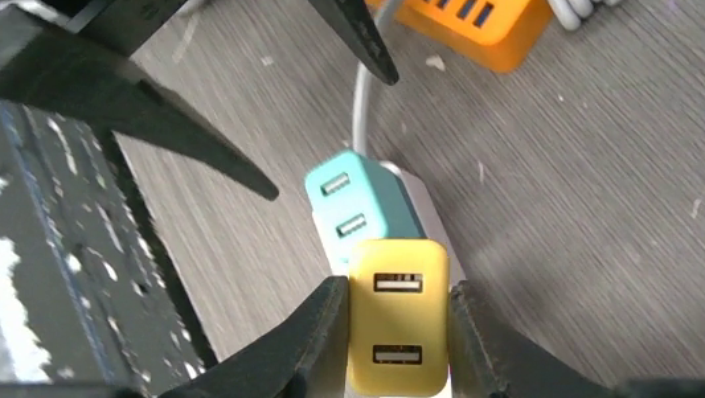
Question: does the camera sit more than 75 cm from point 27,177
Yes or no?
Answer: No.

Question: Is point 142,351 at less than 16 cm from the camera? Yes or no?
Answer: No.

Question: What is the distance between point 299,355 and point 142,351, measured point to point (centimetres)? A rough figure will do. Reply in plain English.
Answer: ~28 cm

